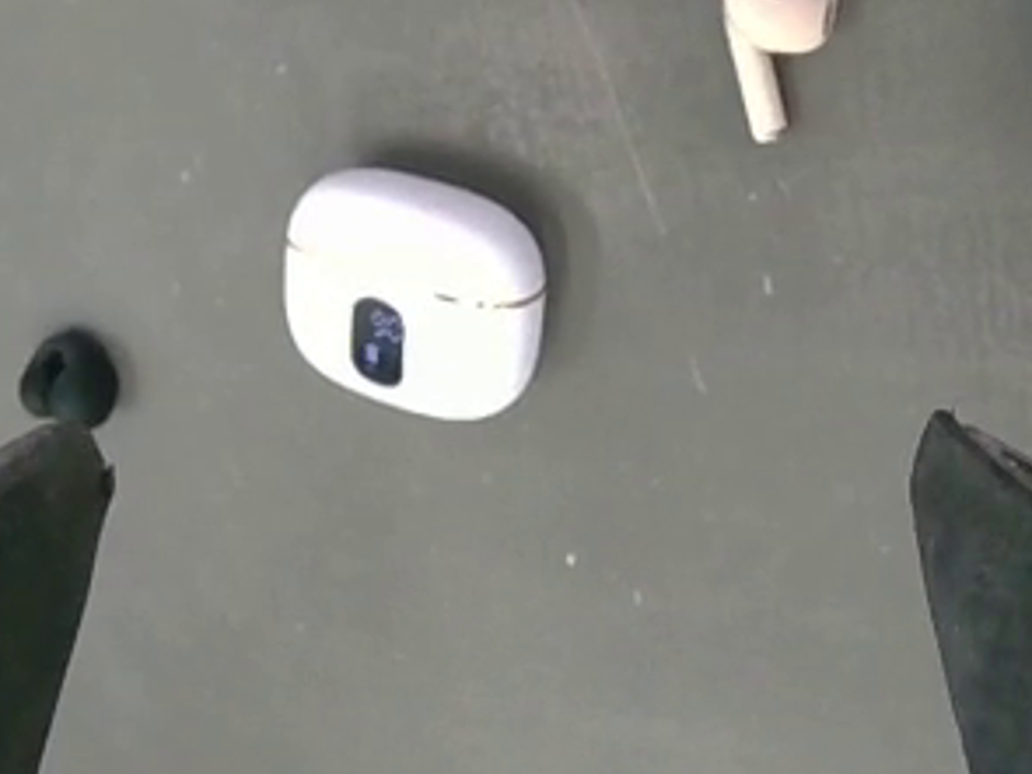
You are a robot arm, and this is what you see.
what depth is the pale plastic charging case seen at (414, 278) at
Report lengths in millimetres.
254 mm
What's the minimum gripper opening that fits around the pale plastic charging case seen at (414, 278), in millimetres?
52 mm
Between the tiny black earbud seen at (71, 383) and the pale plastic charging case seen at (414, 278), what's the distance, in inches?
5 in
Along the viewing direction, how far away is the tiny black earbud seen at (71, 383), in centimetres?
33 cm
